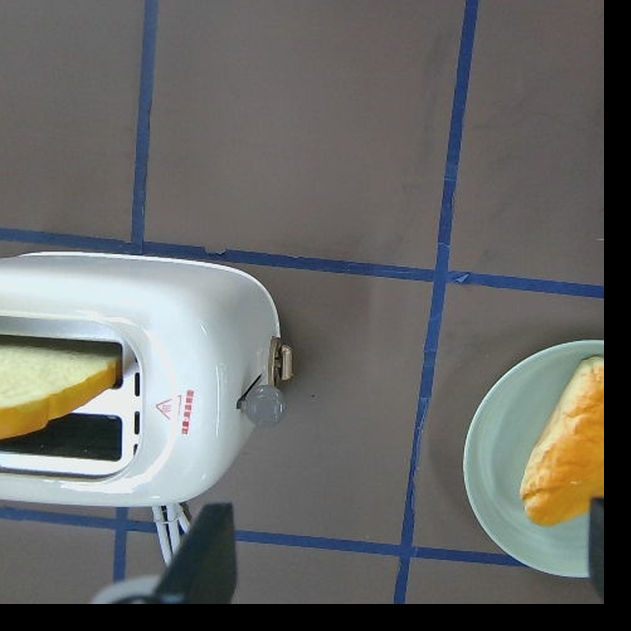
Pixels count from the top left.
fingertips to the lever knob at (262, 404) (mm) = 188
